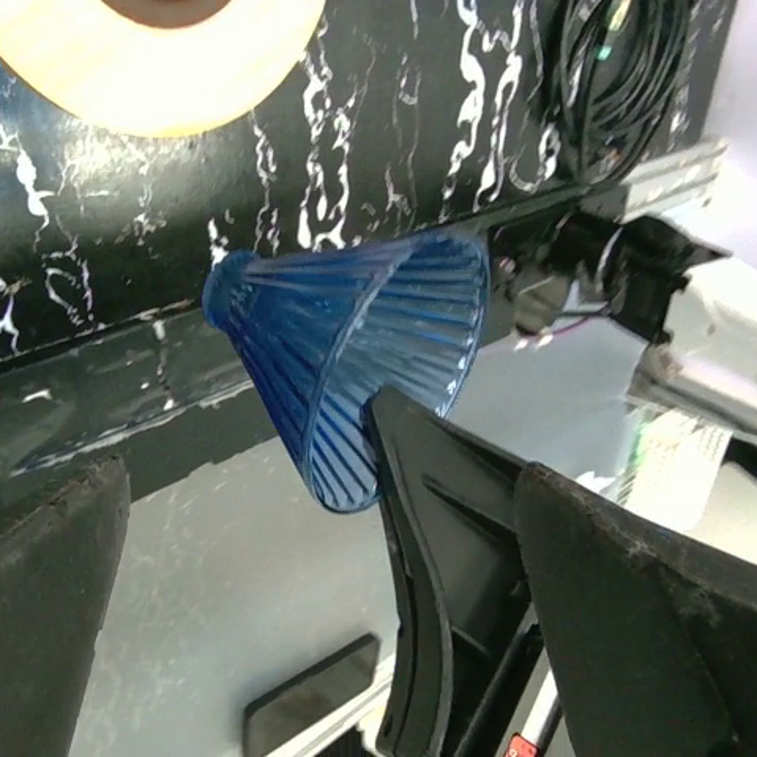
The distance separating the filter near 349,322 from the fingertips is 44 millimetres.
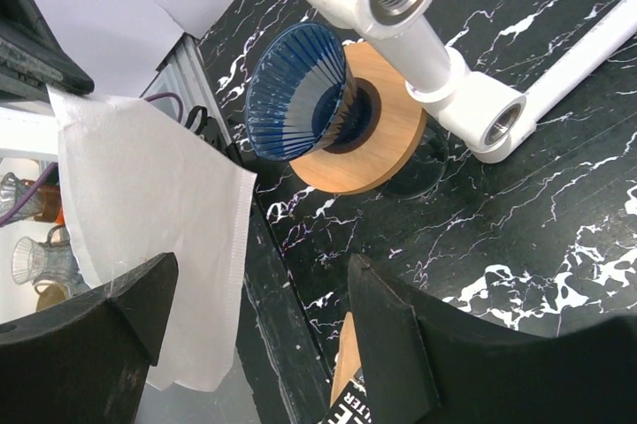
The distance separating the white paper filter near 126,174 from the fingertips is 58 millimetres.
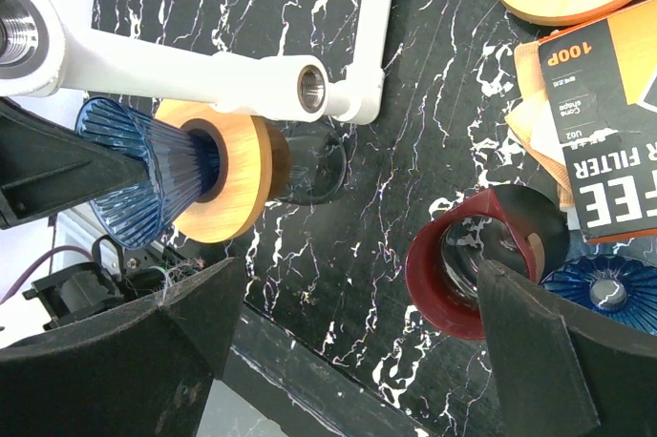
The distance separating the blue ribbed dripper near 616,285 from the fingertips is 247 millimetres.
